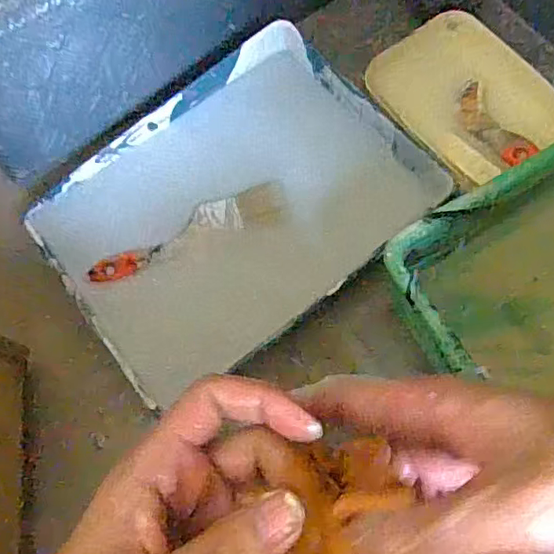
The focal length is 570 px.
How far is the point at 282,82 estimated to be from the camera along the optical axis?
630mm

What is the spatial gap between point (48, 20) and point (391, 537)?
20.68 inches

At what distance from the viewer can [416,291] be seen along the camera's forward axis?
0.45 metres

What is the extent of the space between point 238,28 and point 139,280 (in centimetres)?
33.6

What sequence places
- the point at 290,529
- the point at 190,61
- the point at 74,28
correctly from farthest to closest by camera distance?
the point at 190,61 → the point at 74,28 → the point at 290,529

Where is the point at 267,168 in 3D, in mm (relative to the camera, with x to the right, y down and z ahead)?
(-10, -120, 629)

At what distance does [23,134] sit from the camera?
60.5 centimetres

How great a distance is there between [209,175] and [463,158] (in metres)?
0.27

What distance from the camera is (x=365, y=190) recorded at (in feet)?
1.95

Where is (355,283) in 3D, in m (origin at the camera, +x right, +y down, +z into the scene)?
(0.072, 0.006, 0.524)

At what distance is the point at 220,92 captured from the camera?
637 mm

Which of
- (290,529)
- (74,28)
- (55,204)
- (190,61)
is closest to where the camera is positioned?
(290,529)

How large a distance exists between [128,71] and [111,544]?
0.55 m

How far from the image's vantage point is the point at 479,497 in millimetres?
186

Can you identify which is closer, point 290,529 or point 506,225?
point 290,529

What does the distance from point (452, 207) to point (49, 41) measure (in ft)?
1.31

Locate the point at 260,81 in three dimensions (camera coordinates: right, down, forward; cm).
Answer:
(-1.9, -21.9, 63.5)

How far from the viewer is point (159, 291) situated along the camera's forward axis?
1.868 feet

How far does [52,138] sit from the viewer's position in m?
0.64

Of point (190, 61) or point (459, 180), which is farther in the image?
point (190, 61)

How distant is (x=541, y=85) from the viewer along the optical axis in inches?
23.08

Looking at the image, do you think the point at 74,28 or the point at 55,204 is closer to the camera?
the point at 74,28

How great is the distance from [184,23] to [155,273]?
0.932ft
